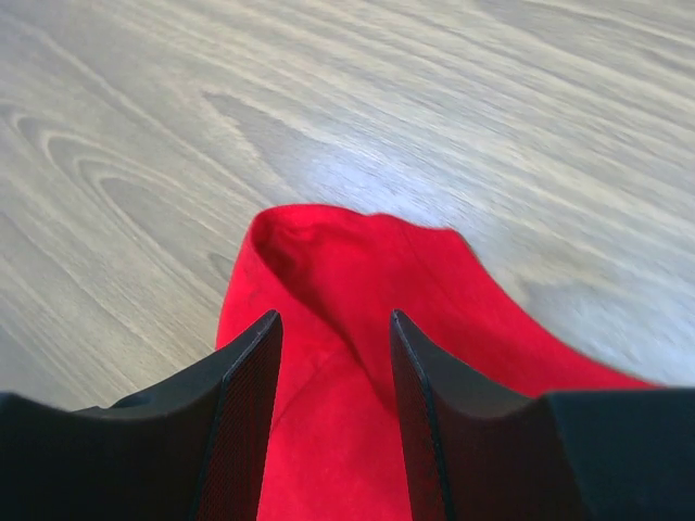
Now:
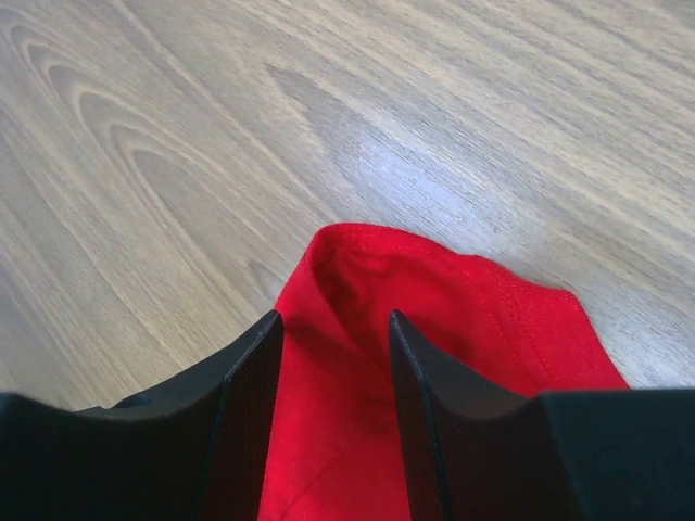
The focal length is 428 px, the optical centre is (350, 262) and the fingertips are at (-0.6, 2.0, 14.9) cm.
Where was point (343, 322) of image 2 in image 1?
[288, 287]
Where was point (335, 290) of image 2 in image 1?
[277, 260]
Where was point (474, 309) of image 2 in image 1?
[383, 256]
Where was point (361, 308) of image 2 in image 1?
[300, 272]
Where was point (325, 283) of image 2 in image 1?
[269, 258]
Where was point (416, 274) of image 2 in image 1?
[338, 237]
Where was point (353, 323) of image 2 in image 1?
[296, 286]
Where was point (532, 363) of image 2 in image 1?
[431, 287]
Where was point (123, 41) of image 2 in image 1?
[81, 90]
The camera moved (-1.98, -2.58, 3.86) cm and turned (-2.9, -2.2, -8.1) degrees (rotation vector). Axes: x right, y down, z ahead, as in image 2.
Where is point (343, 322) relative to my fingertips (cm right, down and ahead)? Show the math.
Match in image 1: (288, 287)
Lens distortion: small
Corrected for the turn = (288, 287) rotated by (2.9, 2.2, 8.1) degrees = (303, 258)
Shift in y = 258 - 322 = -64 px
Pixels from centre = 258 - 262 = -4 px
Depth = (focal length × move down - pixels from centre × move ahead) / shift = (428 × (-2.58) - (-4) × 3.86) / (-64) = (-1104.24 - (-15.44)) / (-64) = -1088.8 / (-64) = 17.0 cm
Right of the camera = (x - centre x) × depth / focal length = (343 - 350) × 17.0 / 428 = -0.3 cm
Down from the camera = (y - centre y) × depth / focal length = (322 - 262) × 17.0 / 428 = 2.4 cm
Offset = (right, down, depth) - fingertips = (-0.3, 2.4, 17.0) - (-0.6, 2.0, 14.9) = (0.3, 0.4, 2.1) cm
Between the fingers? maybe
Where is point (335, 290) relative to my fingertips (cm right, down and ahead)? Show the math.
Match in image 1: (277, 260)
Lens distortion: small
Corrected for the turn = (277, 260) rotated by (2.9, 2.2, 8.1) degrees = (296, 229)
Shift in y = 229 - 290 = -61 px
Pixels from centre = 229 - 262 = -33 px
Depth = (focal length × move down - pixels from centre × move ahead) / shift = (428 × (-2.58) - (-33) × 3.86) / (-61) = (-1104.24 - (-127.38)) / (-61) = -976.86 / (-61) = 16.0 cm
Right of the camera = (x - centre x) × depth / focal length = (335 - 350) × 16.0 / 428 = -0.6 cm
Down from the camera = (y - centre y) × depth / focal length = (290 - 262) × 16.0 / 428 = 1.0 cm
Offset = (right, down, depth) - fingertips = (-0.6, 1.0, 16.0) - (-0.6, 2.0, 14.9) = (0.0, -1.0, 1.1) cm
Between the fingers? maybe
